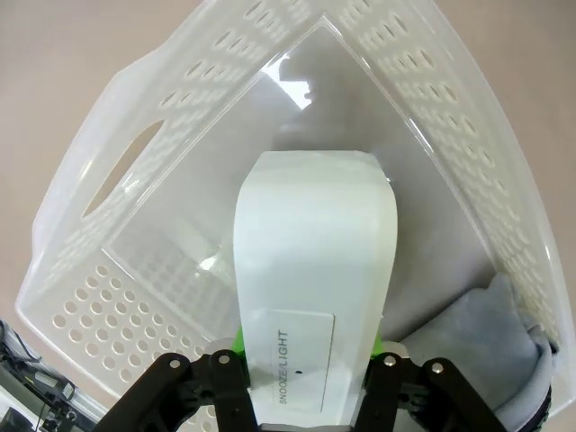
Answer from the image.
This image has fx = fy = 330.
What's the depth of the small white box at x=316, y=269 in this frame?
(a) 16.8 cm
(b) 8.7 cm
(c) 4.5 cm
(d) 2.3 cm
(b)
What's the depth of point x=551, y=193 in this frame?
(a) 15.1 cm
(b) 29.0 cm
(a)
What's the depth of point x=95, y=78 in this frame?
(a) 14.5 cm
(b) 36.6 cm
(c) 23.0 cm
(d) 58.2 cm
(a)
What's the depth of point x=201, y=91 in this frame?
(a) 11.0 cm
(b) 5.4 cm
(a)
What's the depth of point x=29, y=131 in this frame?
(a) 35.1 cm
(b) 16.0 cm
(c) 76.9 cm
(b)
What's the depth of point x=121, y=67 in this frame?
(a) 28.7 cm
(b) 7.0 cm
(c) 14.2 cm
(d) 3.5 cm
(c)
